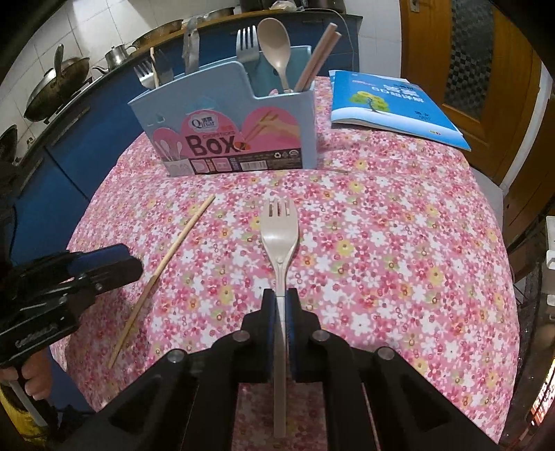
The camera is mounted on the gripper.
- pixel [342, 120]–pixel [169, 359] distance (centimeters): 27
- pixel [437, 262] distance from viewpoint (centimeters): 12
- range to pixel [271, 265] (centimeters): 14
- depth of pixel [203, 198] (centimeters): 20
- pixel [191, 325] z distance from camera (centimeters): 13
- closest to lens, pixel [169, 359] or pixel [342, 120]: pixel [169, 359]
